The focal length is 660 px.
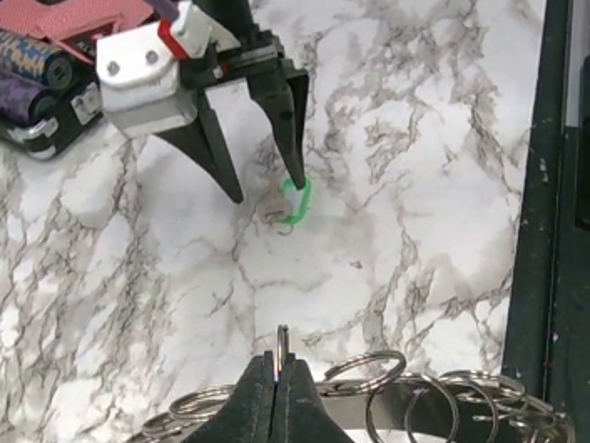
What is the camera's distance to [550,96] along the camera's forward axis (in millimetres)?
573

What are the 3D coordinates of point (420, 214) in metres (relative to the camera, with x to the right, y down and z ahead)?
(0.094, -0.004, 0.494)

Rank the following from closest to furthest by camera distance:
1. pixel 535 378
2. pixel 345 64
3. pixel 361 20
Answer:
pixel 535 378 → pixel 345 64 → pixel 361 20

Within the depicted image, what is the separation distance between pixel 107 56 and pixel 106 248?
201 millimetres

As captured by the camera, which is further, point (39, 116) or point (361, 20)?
point (361, 20)

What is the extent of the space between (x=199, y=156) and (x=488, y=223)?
21.6 centimetres

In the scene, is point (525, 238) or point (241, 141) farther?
point (241, 141)

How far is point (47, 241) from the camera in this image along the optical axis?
498mm

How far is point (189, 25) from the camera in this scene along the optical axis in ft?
1.06

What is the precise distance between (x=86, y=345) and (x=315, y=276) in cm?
16.3

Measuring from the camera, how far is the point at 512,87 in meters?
0.58

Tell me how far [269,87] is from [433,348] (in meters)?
0.19

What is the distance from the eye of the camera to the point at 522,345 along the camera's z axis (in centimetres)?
42.0

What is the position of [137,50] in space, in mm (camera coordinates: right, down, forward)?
(-74, -80, 322)

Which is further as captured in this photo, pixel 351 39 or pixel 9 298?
pixel 351 39

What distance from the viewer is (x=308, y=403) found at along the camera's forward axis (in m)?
0.11

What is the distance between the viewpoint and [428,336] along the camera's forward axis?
0.42 meters

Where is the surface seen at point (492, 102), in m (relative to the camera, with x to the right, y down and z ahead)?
(0.169, -0.100, 0.570)

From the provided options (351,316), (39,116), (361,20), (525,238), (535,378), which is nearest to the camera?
(535,378)

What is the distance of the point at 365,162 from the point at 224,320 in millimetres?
178

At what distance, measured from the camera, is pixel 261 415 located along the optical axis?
0.11 m

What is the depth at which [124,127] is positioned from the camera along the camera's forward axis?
1.124ft

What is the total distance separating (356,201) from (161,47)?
22.6cm
